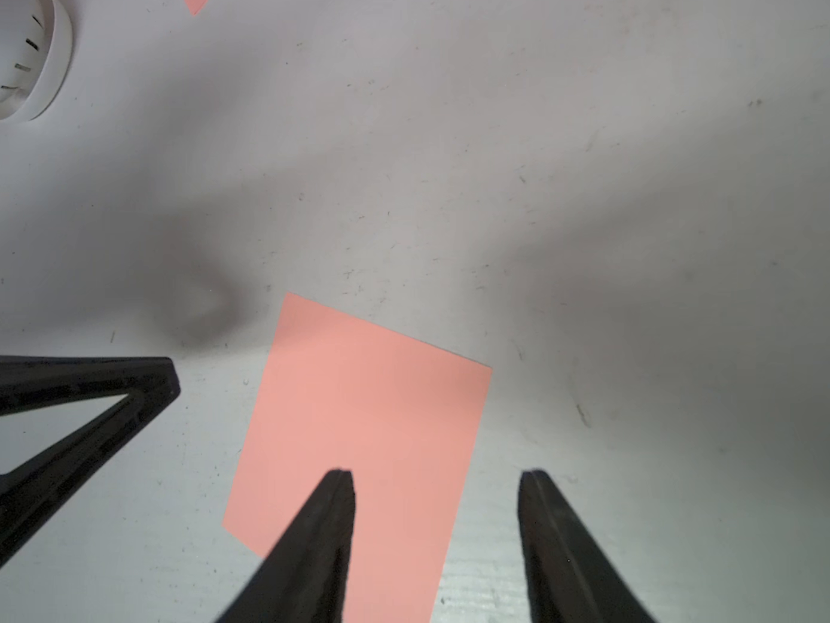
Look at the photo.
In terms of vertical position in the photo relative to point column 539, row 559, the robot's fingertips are further up.
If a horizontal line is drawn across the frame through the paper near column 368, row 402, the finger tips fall below it.
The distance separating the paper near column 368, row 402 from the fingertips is 10cm.
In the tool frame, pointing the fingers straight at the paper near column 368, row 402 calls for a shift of 3cm to the left and 5cm down.
